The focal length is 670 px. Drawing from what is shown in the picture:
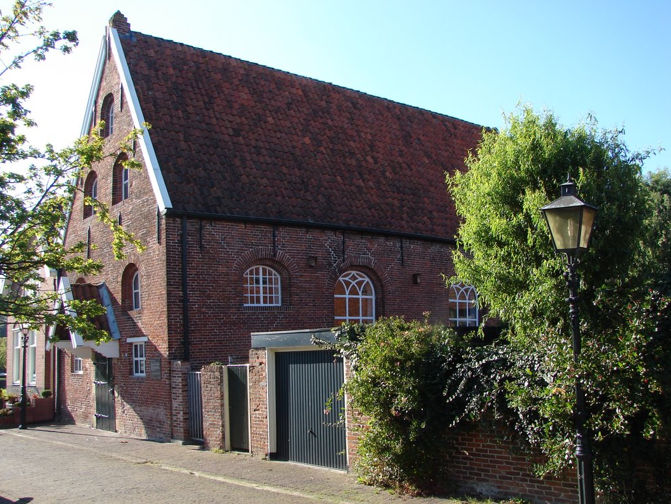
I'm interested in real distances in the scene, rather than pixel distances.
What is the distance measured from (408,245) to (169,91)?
8007 mm

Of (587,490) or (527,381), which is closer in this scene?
(587,490)

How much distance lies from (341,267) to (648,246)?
25.4 feet

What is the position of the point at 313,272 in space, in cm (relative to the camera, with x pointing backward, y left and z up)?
(-1769, 59, -53)

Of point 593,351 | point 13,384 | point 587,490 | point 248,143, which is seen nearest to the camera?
point 587,490

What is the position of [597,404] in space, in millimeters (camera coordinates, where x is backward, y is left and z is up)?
(-7433, -2895, -1678)

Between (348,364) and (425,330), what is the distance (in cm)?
160

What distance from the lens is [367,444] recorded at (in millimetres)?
9487

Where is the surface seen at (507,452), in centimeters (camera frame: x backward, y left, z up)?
(-851, -217, -254)

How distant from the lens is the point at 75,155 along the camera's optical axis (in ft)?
46.7

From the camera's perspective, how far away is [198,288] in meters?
15.7

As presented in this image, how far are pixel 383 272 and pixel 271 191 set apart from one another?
4.02m

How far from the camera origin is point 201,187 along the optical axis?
16399 millimetres

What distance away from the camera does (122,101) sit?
60.2 feet

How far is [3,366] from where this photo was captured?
63.1 meters

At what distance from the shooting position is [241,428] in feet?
43.1

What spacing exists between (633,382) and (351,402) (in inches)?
164

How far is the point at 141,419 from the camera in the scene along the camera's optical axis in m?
16.6

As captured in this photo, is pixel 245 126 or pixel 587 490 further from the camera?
pixel 245 126

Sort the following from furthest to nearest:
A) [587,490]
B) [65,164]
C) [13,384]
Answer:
[13,384] > [65,164] > [587,490]

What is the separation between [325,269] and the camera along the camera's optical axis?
1792 cm

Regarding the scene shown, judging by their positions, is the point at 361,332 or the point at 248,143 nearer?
the point at 361,332

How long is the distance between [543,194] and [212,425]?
26.0ft
